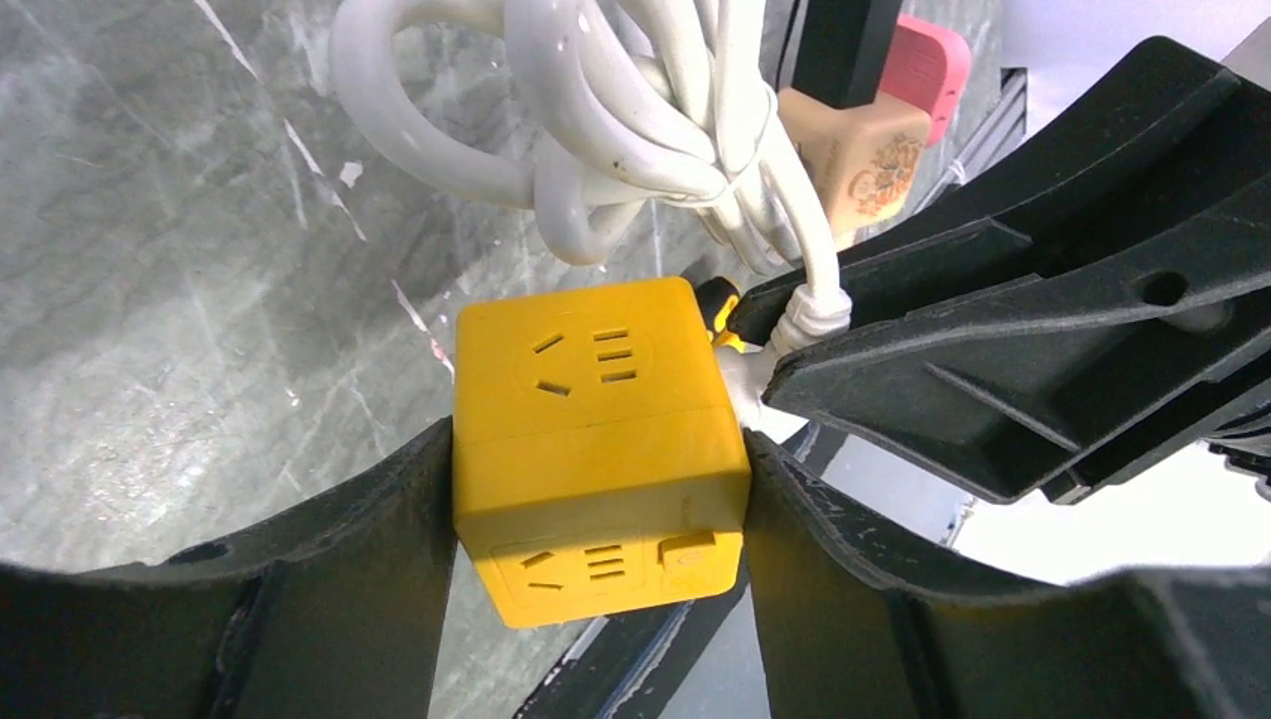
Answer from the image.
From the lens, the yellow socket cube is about 0.124 m away.
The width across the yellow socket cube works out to 0.056 m.
